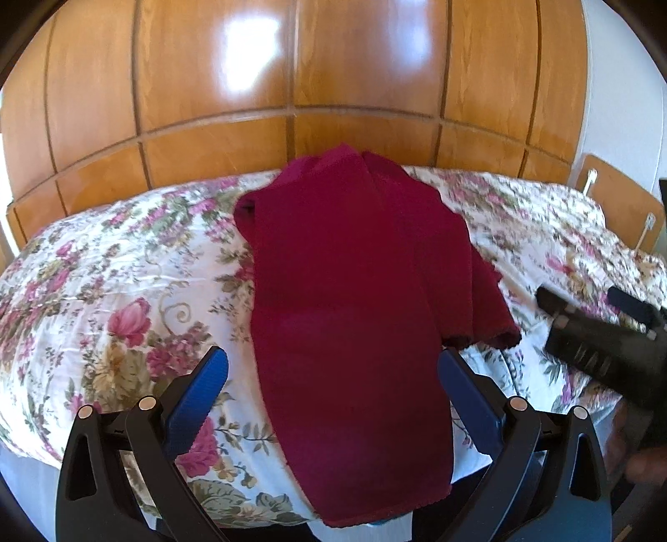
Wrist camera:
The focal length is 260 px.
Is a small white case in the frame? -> no
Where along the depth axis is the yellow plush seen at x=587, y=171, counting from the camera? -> I'd need a view that shows the yellow plush, and this one doesn't.
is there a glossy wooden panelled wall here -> yes
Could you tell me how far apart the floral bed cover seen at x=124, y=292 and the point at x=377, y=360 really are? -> 11.5 in
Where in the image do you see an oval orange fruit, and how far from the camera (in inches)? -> The camera can't see the oval orange fruit from here.
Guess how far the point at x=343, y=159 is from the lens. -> 13.9 in
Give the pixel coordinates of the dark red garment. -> x=358, y=300
